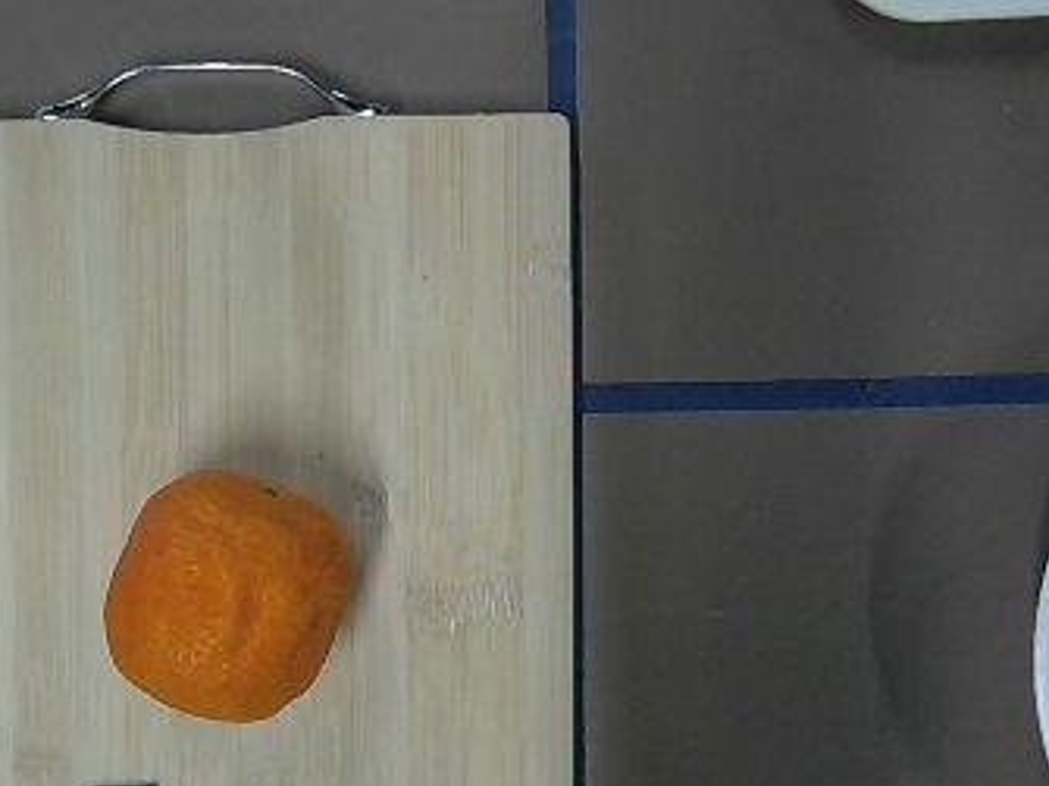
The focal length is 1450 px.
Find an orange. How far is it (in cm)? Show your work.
Position in the image: (236, 577)
Edge pixels: (181, 710), (271, 486)
Apparent span = √((271 - 181)² + (710 - 486)²) = 241 px
Real span ≈ 7.2 cm
Depth = focal length · real span / apparent span = 1450 · 7.2 / 241 = 43.3 cm
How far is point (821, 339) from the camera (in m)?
0.48
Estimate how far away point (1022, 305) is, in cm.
48.0
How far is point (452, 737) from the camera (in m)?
0.49
